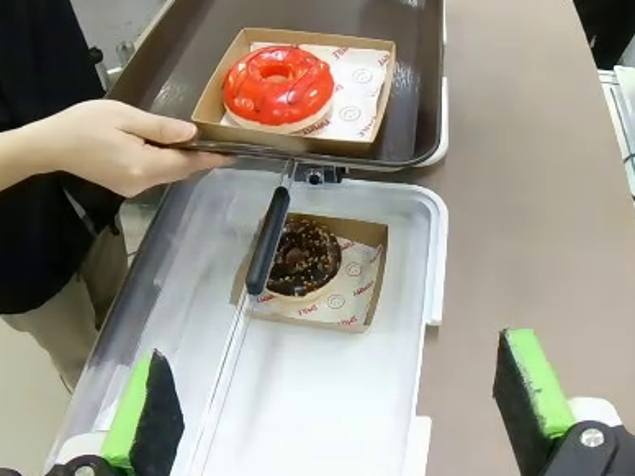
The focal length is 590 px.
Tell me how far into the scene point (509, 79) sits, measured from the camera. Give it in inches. That's 33.0 inches.
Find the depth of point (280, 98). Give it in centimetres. Roughly 43.4 centimetres from the viewpoint.
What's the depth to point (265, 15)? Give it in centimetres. Looks like 60.0 centimetres.
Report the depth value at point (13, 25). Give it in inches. Roughly 21.6 inches.
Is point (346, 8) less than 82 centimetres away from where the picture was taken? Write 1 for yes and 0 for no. 1
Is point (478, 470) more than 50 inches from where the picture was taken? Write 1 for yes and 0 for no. 0
